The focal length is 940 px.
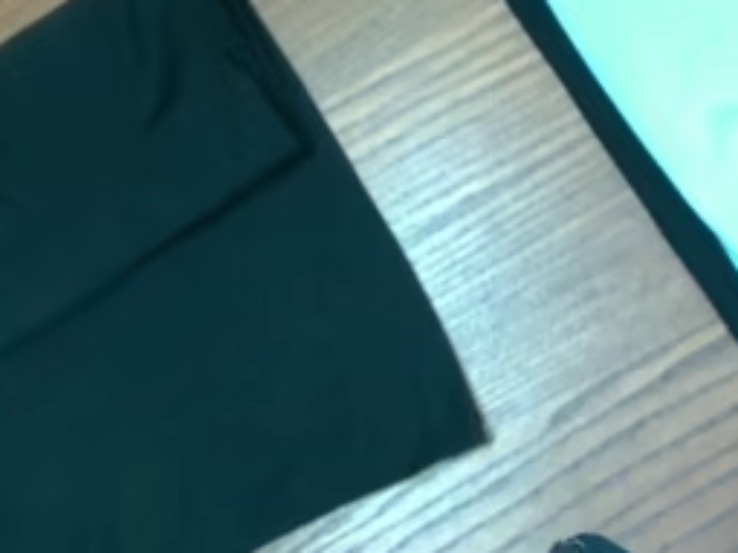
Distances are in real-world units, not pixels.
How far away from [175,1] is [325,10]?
7.6 centimetres

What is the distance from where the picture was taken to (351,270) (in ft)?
1.372

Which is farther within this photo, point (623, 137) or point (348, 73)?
point (348, 73)

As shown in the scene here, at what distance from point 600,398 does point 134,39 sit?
0.270 m

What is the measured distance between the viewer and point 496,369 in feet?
1.323

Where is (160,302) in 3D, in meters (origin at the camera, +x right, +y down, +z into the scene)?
(-0.098, 0.012, 0.431)

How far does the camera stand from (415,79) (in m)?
0.426

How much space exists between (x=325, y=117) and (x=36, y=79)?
154 mm

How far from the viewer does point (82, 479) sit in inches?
16.73

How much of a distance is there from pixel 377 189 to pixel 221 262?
78mm

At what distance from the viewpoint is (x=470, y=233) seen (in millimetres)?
413

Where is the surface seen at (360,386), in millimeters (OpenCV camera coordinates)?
(-5, 47, 409)

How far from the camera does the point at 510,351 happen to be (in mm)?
403

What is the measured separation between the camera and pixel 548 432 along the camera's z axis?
396mm

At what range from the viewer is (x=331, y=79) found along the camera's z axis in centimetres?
43.3

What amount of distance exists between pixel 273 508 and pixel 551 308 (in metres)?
0.144

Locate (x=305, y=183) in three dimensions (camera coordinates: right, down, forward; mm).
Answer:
(-30, -42, 428)

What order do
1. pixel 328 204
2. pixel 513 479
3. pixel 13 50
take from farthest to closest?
pixel 13 50
pixel 328 204
pixel 513 479

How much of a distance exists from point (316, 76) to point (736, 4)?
0.172 meters

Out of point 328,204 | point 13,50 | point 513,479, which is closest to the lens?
point 513,479

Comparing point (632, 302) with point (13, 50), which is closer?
point (632, 302)

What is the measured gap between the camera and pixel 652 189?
39.6 cm

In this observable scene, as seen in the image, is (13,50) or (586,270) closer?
(586,270)
